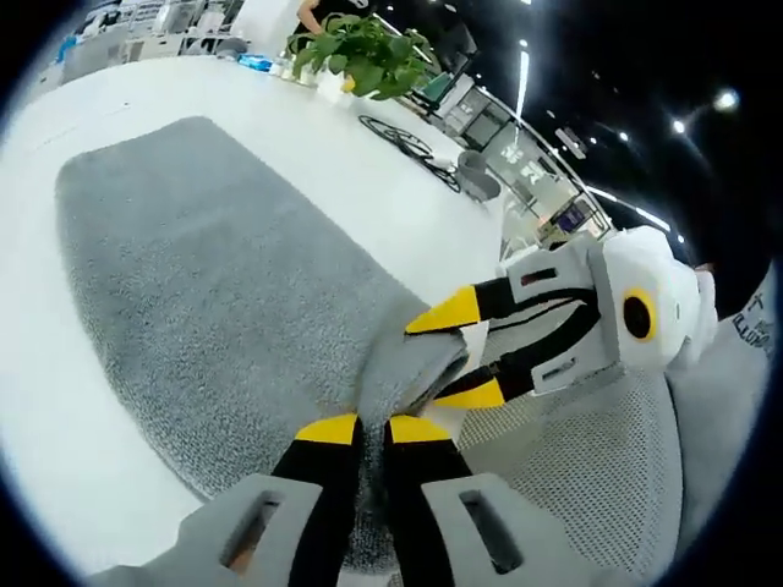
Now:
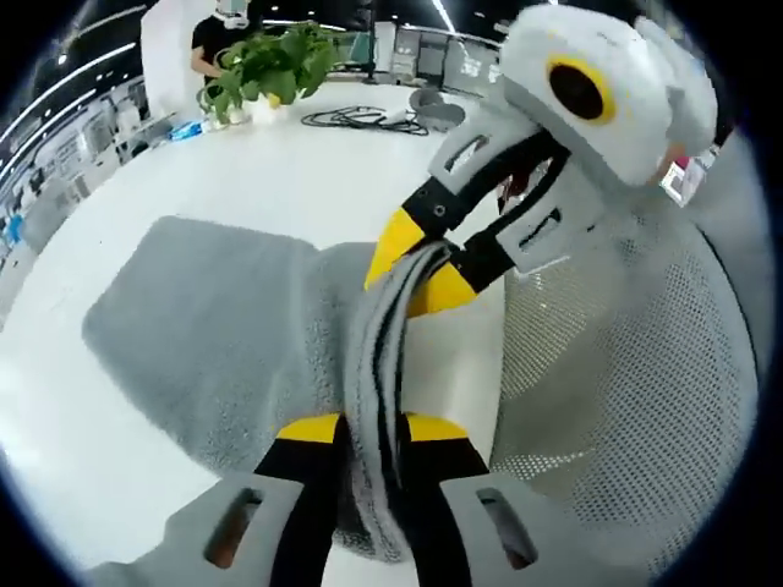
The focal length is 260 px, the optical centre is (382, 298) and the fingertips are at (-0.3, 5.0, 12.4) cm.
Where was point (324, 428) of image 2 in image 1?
[343, 430]
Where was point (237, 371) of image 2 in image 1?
[220, 318]
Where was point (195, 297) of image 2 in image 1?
[200, 212]
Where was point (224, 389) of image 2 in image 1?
[195, 329]
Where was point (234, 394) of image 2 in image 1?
[205, 340]
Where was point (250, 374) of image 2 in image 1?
[234, 329]
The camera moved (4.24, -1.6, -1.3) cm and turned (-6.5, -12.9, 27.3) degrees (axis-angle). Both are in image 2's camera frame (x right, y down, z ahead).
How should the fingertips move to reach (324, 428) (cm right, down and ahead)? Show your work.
Match in image 1: (343, 430)
Lens distortion: large, but it mostly cancels out here
With the camera's turn undone = (343, 430) rotated by (6.5, 12.9, -27.3) degrees = (456, 387)
Shift in x = 456 - 324 = 132 px
Pixels from centre = 456 - 382 = 74 px
Depth = (focal length * move right - pixels from centre * move ahead) / shift = (260 * 4.24 - 74 * (-1.3)) / 132 = (1102.4 - (-96.2)) / 132 = 1198.6 / 132 = 9.1 cm
Right of the camera: about -2.3 cm
Down from the camera: about 5.1 cm
From the fingertips = (right, down, depth) - fingertips = (-2.3, 5.1, 9.1) - (-0.3, 5.0, 12.4) = (-2.0, 0.1, -3.3) cm
Is that point where the fingertips would close? maybe
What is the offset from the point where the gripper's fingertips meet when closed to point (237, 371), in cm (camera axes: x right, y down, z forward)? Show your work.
Match in image 1: (220, 318)
Lens distortion: large, but it mostly cancels out here
With the camera's turn undone = (220, 318) rotated by (6.5, 12.9, -27.3) degrees = (309, 340)
Shift in x = 309 - 237 = 72 px
Pixels from centre = 309 - 382 = -73 px
Depth = (focal length * move right - pixels from centre * move ahead) / shift = (260 * 4.24 - (-73) * (-1.3)) / 72 = (1102.4 - 94.9) / 72 = 1007.5 / 72 = 14.0 cm
Right of the camera: about -9.0 cm
Down from the camera: about 4.5 cm
From the fingertips = (right, down, depth) - fingertips = (-9.0, 4.5, 14.0) - (-0.3, 5.0, 12.4) = (-8.7, -0.5, 1.6) cm
Is that point where the fingertips would close? no
